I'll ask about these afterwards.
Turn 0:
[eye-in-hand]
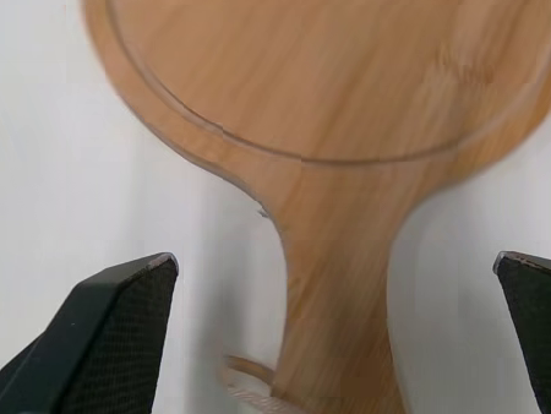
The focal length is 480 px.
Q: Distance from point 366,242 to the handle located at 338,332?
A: 1.0 in
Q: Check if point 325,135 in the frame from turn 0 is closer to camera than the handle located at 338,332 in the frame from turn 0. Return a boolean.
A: false
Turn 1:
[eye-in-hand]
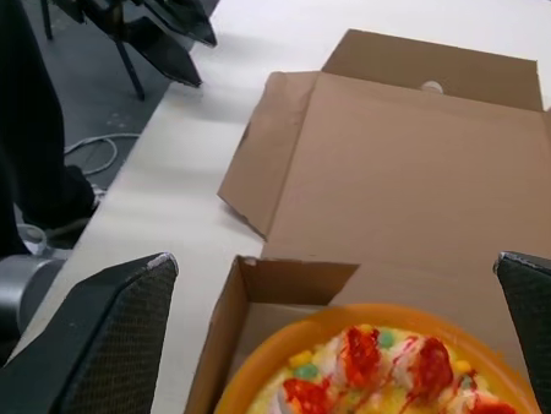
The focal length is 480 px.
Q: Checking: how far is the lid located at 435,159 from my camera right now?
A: 14.3 in
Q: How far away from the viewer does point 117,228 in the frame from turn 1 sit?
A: 12.2 in
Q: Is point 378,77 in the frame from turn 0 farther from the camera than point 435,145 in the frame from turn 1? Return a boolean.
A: false
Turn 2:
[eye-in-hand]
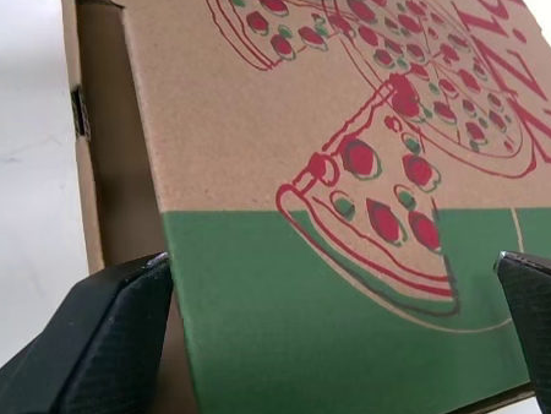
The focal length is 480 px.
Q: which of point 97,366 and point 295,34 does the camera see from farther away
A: point 295,34
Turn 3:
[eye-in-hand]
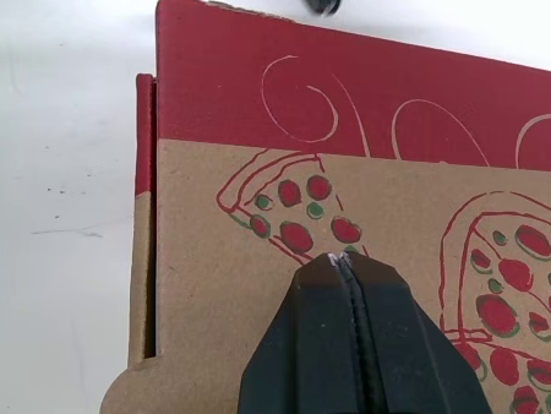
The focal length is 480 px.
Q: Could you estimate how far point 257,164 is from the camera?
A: 4.4 in
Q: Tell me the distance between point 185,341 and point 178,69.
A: 2.5 in
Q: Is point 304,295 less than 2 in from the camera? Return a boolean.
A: false
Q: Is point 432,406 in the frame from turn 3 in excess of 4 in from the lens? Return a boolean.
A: false
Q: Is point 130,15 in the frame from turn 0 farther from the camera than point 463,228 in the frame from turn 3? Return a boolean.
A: true
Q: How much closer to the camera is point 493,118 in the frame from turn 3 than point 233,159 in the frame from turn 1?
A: 7.4 in
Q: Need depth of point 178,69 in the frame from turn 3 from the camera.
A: 4.6 in
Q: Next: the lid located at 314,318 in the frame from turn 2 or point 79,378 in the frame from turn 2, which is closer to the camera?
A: point 79,378 in the frame from turn 2
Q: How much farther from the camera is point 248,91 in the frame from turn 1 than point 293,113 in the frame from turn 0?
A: 10.3 in
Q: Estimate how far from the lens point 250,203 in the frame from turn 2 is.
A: 3.9 in
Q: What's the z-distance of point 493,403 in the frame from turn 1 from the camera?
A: 8.2 in
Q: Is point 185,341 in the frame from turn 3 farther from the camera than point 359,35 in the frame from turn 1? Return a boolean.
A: false
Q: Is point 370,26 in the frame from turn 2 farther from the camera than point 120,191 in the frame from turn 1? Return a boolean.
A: false
